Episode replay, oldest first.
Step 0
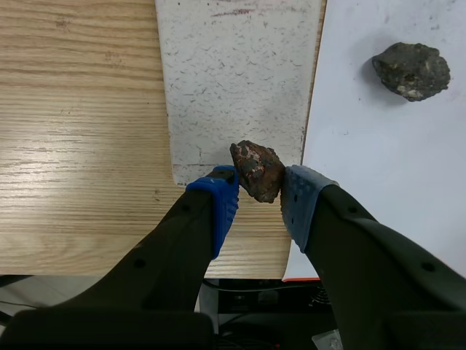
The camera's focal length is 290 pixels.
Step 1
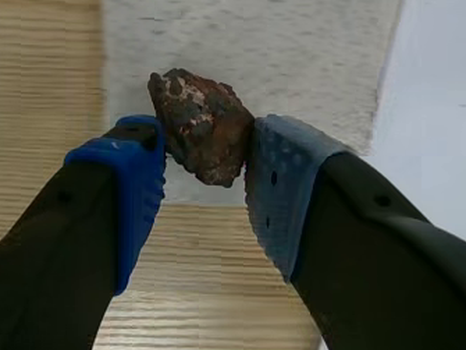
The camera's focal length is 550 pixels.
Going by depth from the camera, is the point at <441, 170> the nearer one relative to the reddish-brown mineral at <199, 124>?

no

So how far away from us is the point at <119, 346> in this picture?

The depth is 176 millimeters.

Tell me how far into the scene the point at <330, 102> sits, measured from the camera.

Roughly 123 millimeters from the viewpoint.

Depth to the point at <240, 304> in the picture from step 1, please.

That's 169 millimeters.

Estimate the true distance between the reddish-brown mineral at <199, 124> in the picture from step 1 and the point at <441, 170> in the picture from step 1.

That's roughly 64 millimeters.

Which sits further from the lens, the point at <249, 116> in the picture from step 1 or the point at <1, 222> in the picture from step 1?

The point at <1, 222> in the picture from step 1 is deeper.

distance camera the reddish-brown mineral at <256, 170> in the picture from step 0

The depth is 127 millimeters.

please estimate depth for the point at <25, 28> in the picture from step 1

Close to 120 millimeters.

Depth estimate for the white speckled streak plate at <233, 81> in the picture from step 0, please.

117 millimeters.

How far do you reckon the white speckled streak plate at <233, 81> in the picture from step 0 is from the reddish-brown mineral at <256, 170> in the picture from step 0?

They're about 39 millimeters apart.

